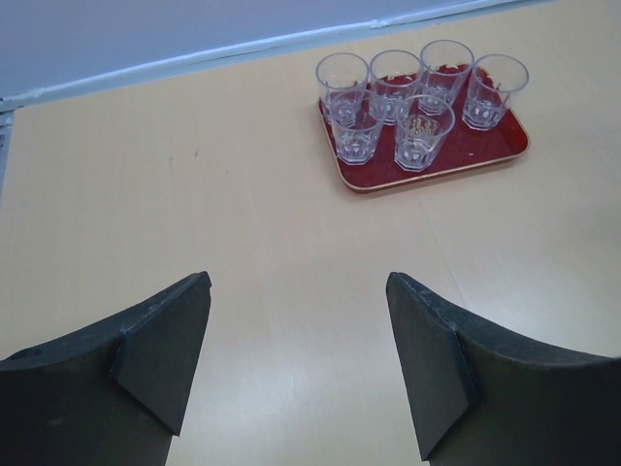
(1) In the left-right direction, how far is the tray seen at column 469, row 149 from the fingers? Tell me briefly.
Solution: Probably 20.2 centimetres to the right.
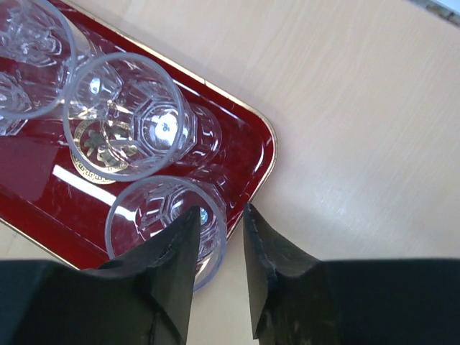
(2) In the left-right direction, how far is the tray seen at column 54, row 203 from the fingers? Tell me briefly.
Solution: Probably 13.6 centimetres to the left.
